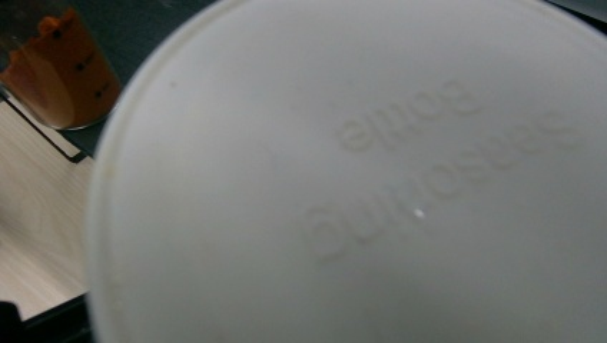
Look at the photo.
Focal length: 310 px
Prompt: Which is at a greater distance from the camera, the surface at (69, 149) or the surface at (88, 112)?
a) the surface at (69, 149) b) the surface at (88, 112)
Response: a) the surface at (69, 149)

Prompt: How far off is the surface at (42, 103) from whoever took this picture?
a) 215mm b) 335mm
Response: a) 215mm

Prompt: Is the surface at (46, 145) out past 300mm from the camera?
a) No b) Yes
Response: b) Yes

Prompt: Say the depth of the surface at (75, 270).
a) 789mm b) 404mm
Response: b) 404mm

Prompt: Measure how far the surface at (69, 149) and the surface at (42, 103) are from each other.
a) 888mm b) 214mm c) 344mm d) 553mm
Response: c) 344mm

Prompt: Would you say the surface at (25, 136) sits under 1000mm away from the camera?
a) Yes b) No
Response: a) Yes

